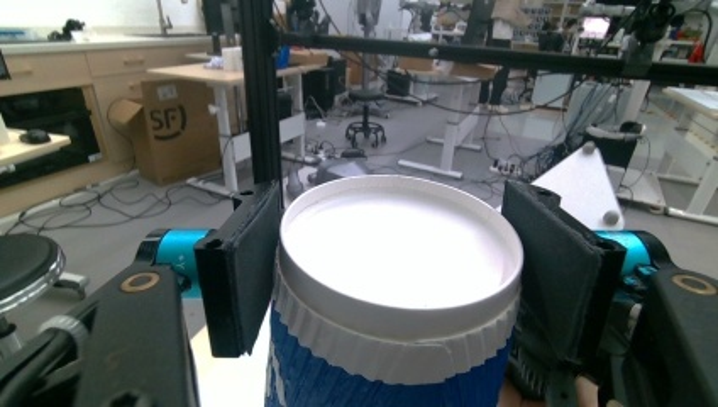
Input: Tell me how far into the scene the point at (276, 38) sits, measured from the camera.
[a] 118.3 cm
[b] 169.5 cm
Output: a
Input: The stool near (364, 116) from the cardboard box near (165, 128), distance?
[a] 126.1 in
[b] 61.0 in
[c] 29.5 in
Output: b
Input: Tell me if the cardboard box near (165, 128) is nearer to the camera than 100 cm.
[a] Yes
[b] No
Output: b
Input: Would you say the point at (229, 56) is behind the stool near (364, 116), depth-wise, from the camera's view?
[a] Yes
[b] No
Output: b
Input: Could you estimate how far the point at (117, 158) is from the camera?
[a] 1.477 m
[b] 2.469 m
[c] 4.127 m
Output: b
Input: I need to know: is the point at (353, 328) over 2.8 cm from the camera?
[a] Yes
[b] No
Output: a
